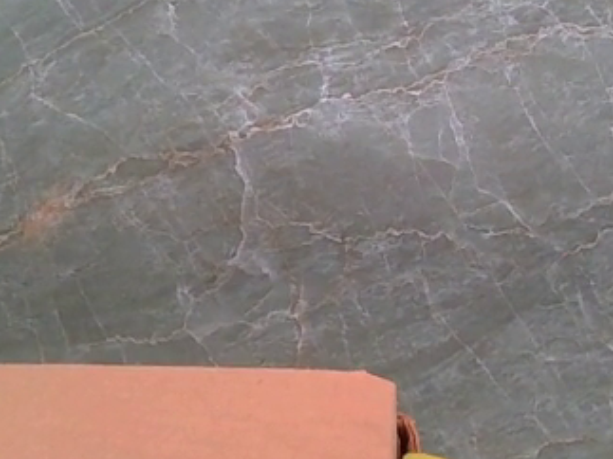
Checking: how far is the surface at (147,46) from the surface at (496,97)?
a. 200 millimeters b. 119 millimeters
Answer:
b
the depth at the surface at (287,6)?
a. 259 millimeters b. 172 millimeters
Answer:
a
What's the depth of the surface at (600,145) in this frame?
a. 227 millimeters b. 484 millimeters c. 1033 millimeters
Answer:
a
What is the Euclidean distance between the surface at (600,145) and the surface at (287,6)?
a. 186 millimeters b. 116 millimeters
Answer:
b
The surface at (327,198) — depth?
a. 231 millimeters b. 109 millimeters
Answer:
a
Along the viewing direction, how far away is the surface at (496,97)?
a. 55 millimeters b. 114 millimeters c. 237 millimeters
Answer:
c
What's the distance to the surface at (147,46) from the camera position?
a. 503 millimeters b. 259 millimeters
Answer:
b
